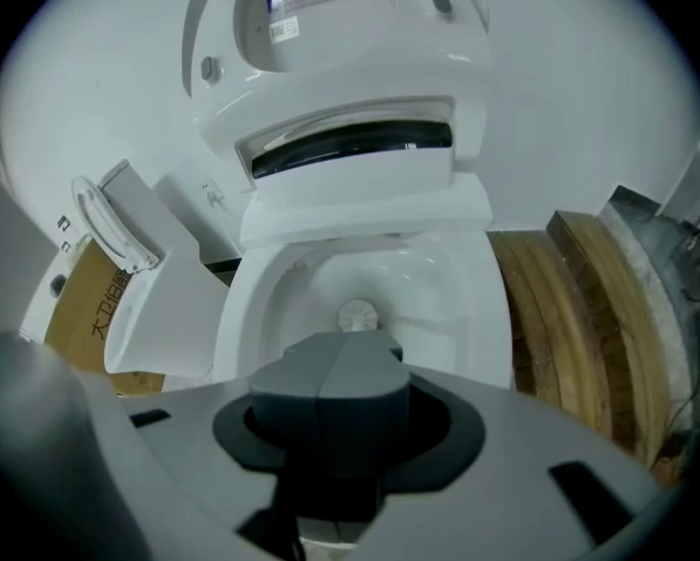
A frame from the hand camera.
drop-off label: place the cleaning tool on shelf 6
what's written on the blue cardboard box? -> the box is brown, not blue, with dark chinese characters
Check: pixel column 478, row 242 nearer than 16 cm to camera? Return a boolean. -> false
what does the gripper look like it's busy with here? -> it's reaching over a white bathroom bowl, possibly to clean it.
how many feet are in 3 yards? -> 9 feet
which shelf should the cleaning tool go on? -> shelf 6
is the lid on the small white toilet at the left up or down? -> the lid is up.
